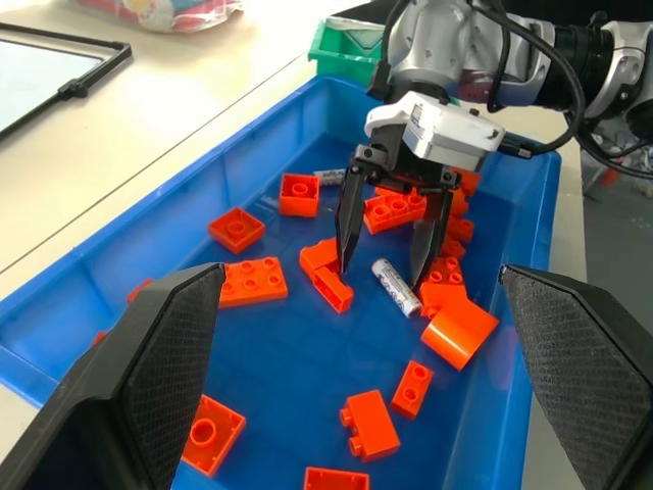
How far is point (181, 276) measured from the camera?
0.275 ft

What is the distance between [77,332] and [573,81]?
0.332 metres

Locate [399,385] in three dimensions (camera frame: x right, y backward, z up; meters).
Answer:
(0.042, -0.234, -0.080)

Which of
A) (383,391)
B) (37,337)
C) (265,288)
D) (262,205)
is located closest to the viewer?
(37,337)

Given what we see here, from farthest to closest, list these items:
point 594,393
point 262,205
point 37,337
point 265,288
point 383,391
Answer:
1. point 262,205
2. point 265,288
3. point 383,391
4. point 37,337
5. point 594,393

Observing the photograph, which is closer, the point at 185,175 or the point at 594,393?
the point at 594,393

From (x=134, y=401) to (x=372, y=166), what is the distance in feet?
0.749

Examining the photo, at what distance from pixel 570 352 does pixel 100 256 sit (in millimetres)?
218

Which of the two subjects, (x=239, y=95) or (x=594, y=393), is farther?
(x=239, y=95)

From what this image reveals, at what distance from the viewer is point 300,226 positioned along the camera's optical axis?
31.5 centimetres

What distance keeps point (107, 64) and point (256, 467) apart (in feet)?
1.565

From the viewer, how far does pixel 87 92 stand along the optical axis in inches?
16.84

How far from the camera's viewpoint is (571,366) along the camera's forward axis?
0.073 meters

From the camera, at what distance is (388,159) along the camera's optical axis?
0.261m

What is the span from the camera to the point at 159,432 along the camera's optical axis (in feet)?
0.214

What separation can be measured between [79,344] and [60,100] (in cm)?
32.0

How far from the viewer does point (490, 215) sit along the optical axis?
1.147 feet

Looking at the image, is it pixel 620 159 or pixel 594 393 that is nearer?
pixel 594 393

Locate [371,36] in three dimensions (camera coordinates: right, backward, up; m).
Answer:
(0.054, -0.477, 0.254)

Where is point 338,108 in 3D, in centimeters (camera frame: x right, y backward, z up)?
(1.1, -39.9, 13.9)

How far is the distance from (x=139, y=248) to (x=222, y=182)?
80mm

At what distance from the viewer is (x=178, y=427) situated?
0.234ft

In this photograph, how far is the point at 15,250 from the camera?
277 millimetres
